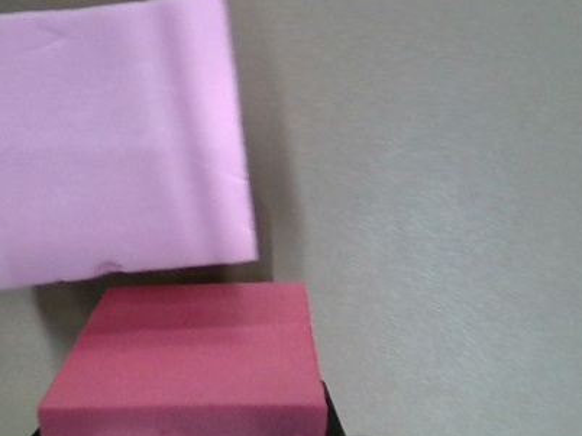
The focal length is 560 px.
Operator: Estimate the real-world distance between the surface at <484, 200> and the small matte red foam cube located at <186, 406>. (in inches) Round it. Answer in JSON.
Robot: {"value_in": 5}
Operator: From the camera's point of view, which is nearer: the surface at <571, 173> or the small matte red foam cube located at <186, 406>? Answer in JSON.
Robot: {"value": "small matte red foam cube located at <186, 406>"}
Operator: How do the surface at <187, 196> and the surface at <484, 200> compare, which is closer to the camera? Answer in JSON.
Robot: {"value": "surface at <187, 196>"}
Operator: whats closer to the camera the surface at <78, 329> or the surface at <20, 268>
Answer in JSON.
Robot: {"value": "surface at <20, 268>"}
